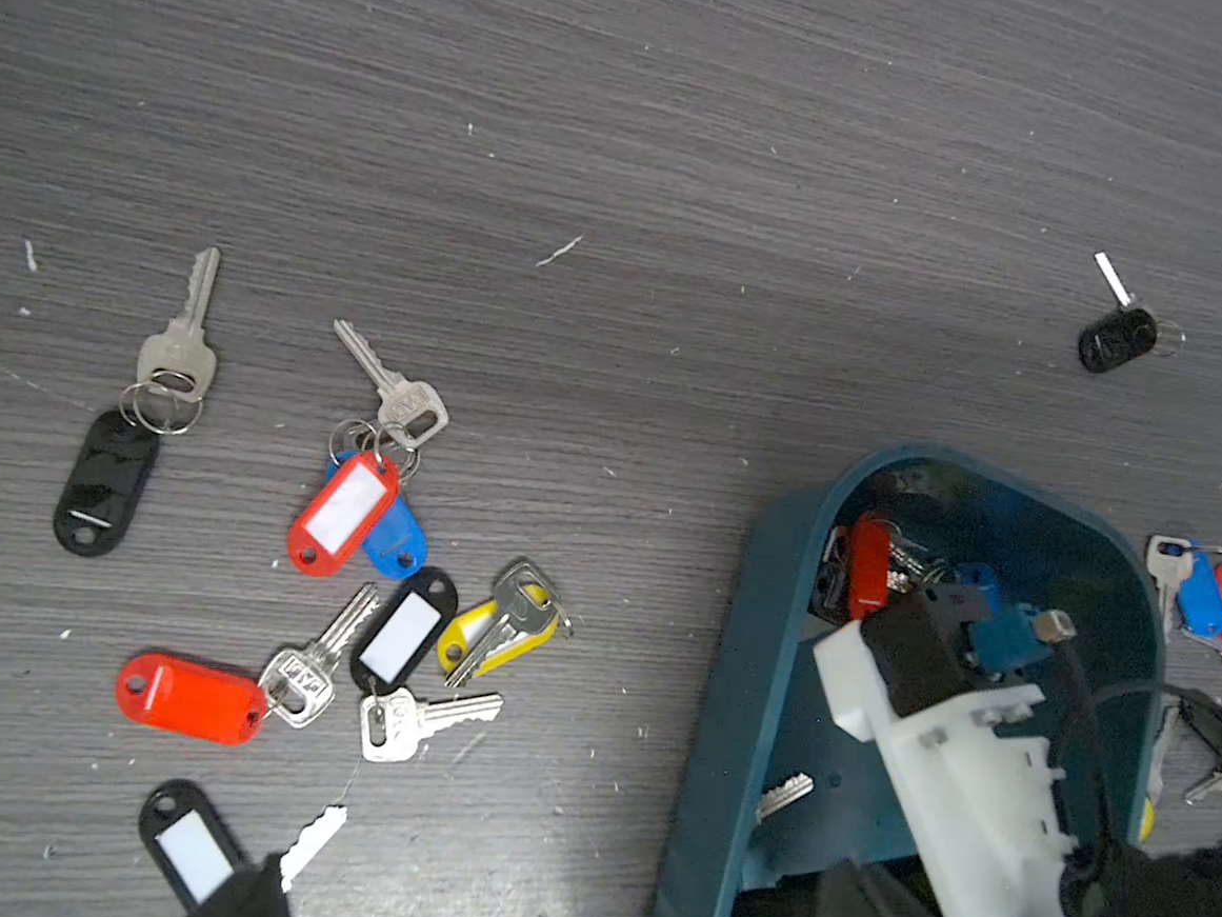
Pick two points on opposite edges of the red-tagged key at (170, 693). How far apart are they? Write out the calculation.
Physical size ≈ 4.9 cm
Opposite edges: (118, 678), (261, 720)
Apparent size = √((261 − 118)² + (720 − 678)²) = 149 px
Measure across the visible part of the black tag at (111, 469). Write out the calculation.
Physical size ≈ 4.6 cm
Opposite edges: (76, 554), (131, 422)
Apparent size = √((131 − 76)² + (554 − 422)²) = 143 px
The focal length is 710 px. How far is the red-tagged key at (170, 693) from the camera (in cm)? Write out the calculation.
Distance from the camera = focal length × physical size ÷ apparent size = 710 × 4.9 ÷ 149 = 23.3 cm
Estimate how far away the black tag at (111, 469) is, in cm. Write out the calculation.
Distance from the camera = focal length × physical size ÷ apparent size = 710 × 4.6 ÷ 143 = 22.8 cm
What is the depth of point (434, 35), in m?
0.280
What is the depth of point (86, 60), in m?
0.247
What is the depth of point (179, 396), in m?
0.244
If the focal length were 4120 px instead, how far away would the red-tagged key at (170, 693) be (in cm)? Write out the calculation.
Distance from the camera = focal length × physical size ÷ apparent size = 4120 × 4.9 ÷ 149 = 135.5 cm
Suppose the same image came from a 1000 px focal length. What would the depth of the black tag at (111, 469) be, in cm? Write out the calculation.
Distance from the camera = focal length × physical size ÷ apparent size = 1000 × 4.6 ÷ 143 = 32.2 cm
